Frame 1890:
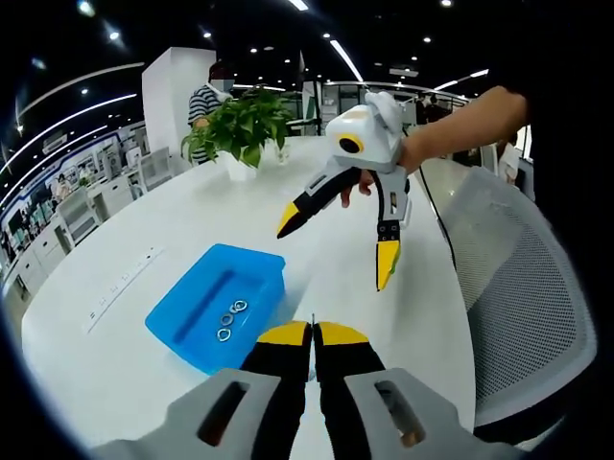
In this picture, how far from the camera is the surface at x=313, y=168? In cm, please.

~77.0 cm

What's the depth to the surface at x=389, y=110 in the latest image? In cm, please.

~16.2 cm

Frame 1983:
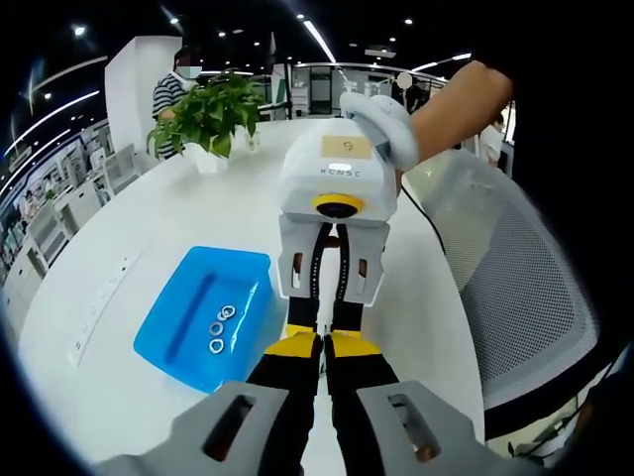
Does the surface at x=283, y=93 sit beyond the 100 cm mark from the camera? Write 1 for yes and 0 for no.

1

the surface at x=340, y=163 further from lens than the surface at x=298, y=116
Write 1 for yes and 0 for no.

0

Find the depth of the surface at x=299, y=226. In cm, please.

~15.8 cm

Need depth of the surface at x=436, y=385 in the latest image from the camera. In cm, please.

~15.6 cm

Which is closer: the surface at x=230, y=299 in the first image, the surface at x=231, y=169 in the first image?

The surface at x=230, y=299 in the first image

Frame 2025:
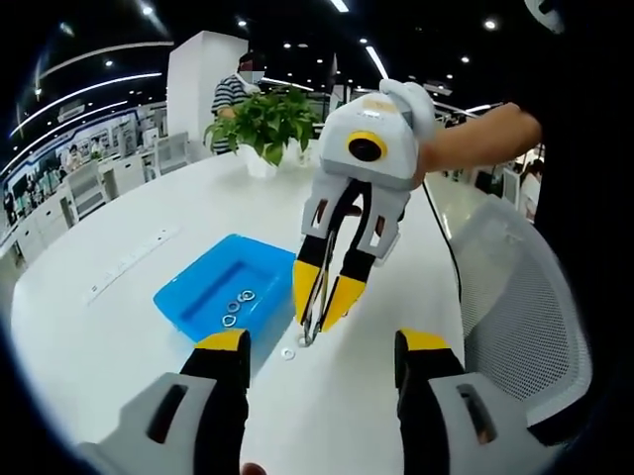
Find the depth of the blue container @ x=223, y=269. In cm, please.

~29.7 cm

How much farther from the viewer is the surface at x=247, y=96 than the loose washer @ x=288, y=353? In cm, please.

~98.5 cm

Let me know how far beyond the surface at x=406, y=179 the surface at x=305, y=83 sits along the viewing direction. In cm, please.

~410.6 cm

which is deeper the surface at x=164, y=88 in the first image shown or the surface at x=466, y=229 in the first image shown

The surface at x=164, y=88 in the first image shown

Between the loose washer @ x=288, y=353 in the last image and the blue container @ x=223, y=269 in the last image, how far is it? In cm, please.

~16.6 cm

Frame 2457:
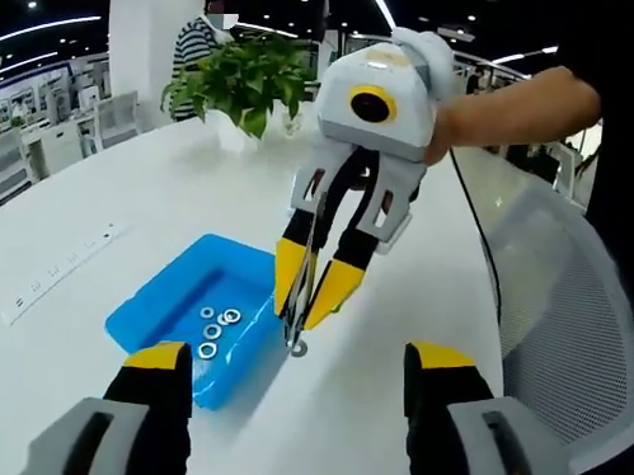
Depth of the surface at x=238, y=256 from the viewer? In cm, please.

~29.7 cm

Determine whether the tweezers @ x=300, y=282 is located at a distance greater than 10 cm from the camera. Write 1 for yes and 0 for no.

1

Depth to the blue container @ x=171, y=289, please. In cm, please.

~25.2 cm

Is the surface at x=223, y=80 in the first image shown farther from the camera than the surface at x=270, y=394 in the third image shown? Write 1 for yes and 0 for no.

1

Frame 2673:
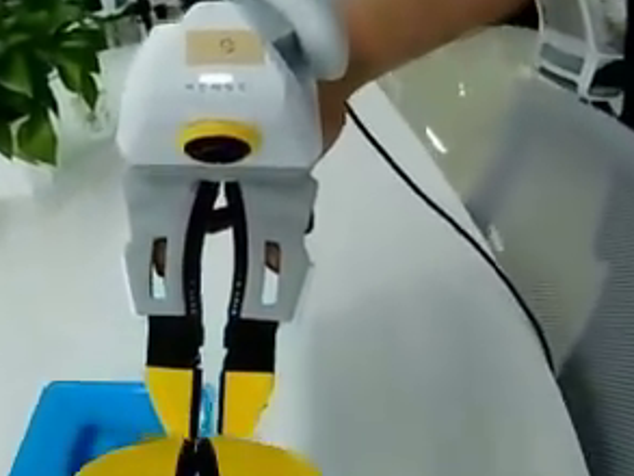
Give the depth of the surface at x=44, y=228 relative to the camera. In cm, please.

~53.2 cm

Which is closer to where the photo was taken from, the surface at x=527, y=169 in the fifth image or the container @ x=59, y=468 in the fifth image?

The container @ x=59, y=468 in the fifth image

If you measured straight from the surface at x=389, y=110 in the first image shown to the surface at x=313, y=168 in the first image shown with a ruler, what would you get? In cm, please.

~62.6 cm

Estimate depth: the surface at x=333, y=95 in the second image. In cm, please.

~498.7 cm

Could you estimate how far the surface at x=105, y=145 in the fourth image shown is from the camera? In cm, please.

~171.5 cm

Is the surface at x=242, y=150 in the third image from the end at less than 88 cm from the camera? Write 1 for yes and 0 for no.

1

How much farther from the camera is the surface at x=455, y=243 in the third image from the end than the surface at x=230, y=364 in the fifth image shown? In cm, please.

23.8 cm

